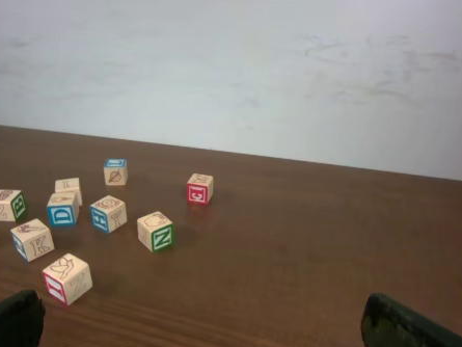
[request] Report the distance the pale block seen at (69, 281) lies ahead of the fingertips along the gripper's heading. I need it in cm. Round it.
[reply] 17 centimeters
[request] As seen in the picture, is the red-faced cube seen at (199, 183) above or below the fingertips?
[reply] Above
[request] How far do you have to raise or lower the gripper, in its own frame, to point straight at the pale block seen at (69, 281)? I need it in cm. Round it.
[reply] Down 13 centimeters
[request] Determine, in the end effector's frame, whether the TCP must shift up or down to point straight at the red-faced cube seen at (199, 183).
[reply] Down
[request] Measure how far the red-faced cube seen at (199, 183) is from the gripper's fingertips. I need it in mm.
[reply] 369 millimeters
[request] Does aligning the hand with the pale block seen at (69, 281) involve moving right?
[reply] No
